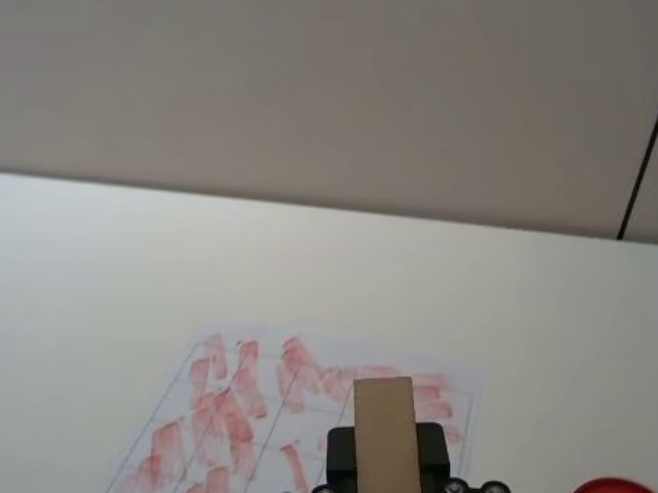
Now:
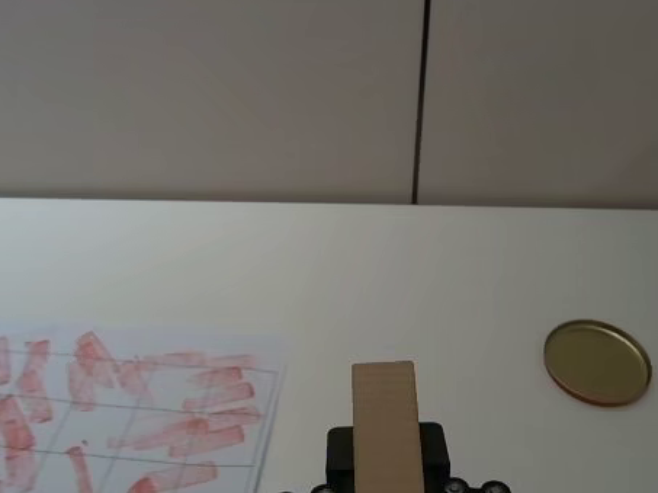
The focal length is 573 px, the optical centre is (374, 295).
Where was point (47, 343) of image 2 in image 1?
[256, 345]
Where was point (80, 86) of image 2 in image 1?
[302, 106]
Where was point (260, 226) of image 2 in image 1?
[452, 247]
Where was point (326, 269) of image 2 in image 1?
[520, 296]
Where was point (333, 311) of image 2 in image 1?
[529, 339]
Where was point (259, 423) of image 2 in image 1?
[459, 444]
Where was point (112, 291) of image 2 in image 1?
[315, 299]
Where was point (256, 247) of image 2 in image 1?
[449, 268]
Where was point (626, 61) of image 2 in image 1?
out of view
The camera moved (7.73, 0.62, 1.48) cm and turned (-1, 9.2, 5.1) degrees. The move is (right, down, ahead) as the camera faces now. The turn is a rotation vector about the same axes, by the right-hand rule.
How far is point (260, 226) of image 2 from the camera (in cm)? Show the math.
Same point in image 1: (452, 247)
Lens distortion: small
With the camera's turn undone = (452, 247) rotated by (1, -9.2, -5.1) degrees = (355, 235)
Disparity in x = 355 - 260 = 95 px
Pixels from centre = 355 - 374 = -19 px
Depth = (focal length × move right - pixels from centre × move ahead) / disparity = (573 × 7.73 - (-19) × 1.48) / 95 = (4429.29 - (-28.12)) / 95 = 4457.41 / 95 = 46.9 cm
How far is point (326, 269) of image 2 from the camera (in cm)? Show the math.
Same point in image 1: (520, 296)
Lens distortion: small
With the camera's turn undone = (520, 296) rotated by (1, -9.2, -5.1) degrees = (424, 277)
Disparity in x = 424 - 326 = 98 px
Pixels from centre = 424 - 374 = 50 px
Depth = (focal length × move right - pixels from centre × move ahead) / disparity = (573 × 7.73 - 50 × 1.48) / 98 = (4429.29 - 74) / 98 = 4355.29 / 98 = 44.4 cm
